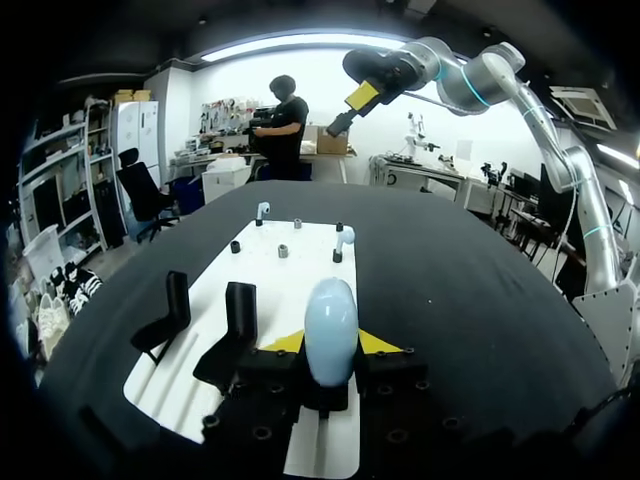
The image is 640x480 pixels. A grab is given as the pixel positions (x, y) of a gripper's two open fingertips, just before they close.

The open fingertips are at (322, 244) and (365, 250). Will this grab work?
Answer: Yes

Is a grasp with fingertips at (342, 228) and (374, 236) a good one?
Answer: No

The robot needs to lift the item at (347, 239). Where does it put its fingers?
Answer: [[329, 243], [357, 249]]

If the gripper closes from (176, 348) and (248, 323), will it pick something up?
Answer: No

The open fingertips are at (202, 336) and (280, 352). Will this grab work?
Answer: Yes

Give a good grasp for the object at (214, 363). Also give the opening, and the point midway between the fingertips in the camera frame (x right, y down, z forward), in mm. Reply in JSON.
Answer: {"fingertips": [[210, 342], [267, 356]], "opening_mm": 43, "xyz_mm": [-62, 63, 114]}

